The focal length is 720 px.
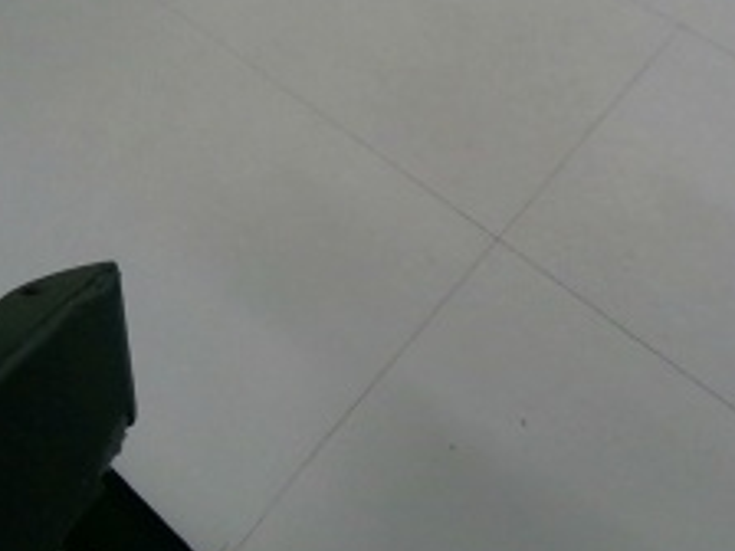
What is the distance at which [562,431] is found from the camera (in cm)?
17.4

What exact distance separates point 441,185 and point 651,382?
0.077 meters

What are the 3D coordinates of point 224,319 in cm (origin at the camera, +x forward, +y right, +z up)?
(19.5, -3.8, -1.2)

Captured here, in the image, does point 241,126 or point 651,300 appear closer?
point 651,300

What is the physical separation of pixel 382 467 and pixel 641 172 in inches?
4.24

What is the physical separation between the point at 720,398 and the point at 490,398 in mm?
57

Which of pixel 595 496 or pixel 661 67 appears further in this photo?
pixel 661 67

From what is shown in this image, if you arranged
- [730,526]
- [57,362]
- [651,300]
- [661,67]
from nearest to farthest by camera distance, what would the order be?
[57,362]
[730,526]
[651,300]
[661,67]

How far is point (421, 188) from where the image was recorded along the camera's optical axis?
0.664ft

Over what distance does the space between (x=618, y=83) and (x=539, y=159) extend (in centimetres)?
3.5

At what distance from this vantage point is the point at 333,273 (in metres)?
0.196

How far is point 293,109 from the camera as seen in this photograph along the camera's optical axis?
0.217 meters

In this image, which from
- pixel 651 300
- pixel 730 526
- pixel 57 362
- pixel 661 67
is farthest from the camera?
pixel 661 67

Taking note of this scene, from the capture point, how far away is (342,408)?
0.600 feet

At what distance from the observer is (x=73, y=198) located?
0.702ft

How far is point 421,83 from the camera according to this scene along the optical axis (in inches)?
8.46

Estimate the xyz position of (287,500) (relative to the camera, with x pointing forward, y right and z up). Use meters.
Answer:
(0.177, -0.019, -0.054)

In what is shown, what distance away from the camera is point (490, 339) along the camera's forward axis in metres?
0.184

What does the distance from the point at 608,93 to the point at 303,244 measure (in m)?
0.100

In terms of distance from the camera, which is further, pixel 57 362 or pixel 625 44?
pixel 625 44

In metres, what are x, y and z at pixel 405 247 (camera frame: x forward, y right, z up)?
(0.196, 0.011, 0.008)

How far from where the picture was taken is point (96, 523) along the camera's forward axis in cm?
18.0

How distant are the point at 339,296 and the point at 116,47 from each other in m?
0.115
